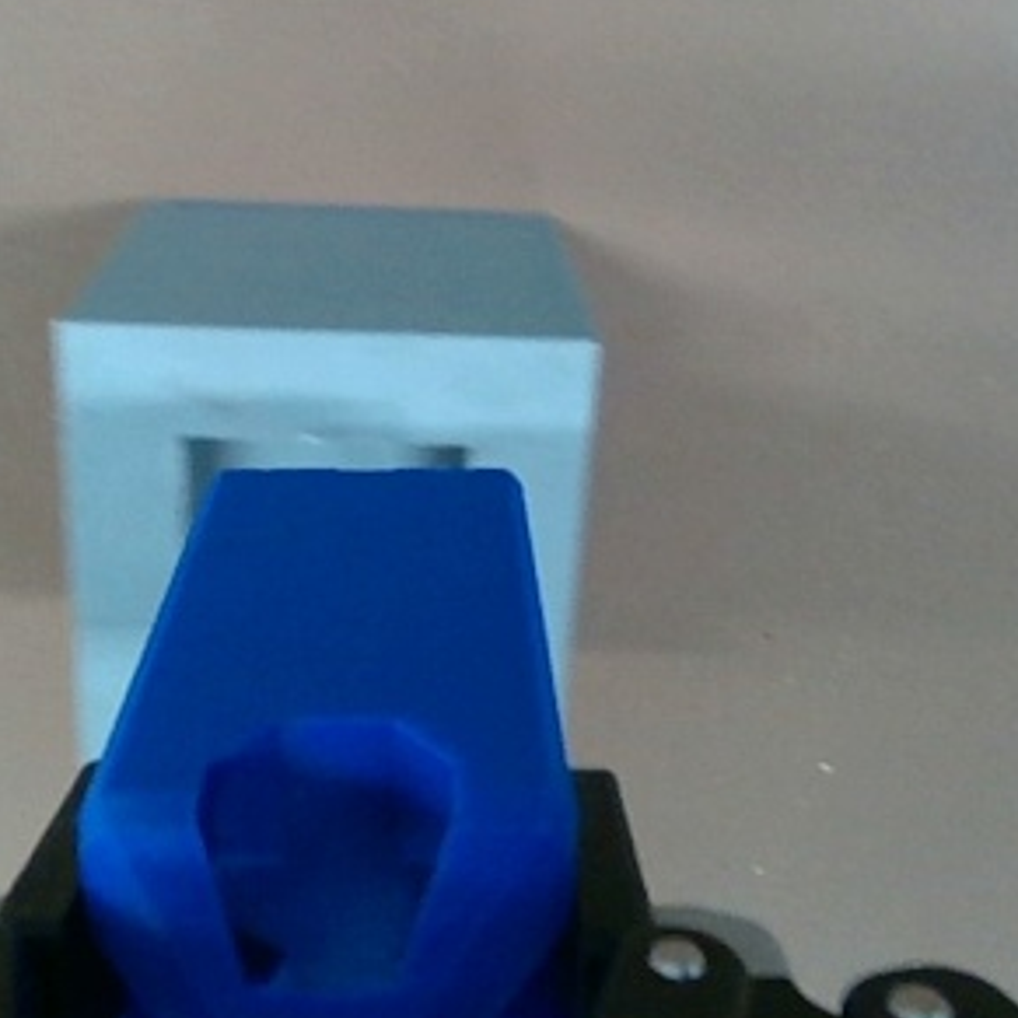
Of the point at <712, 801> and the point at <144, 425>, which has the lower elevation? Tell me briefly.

The point at <712, 801> is lower.

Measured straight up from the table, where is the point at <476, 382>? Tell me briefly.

Its height is 78mm.

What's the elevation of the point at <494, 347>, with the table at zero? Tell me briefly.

It's 80mm up.

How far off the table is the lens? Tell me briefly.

The camera is at 286mm.

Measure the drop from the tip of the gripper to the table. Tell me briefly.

The drop is 160mm.

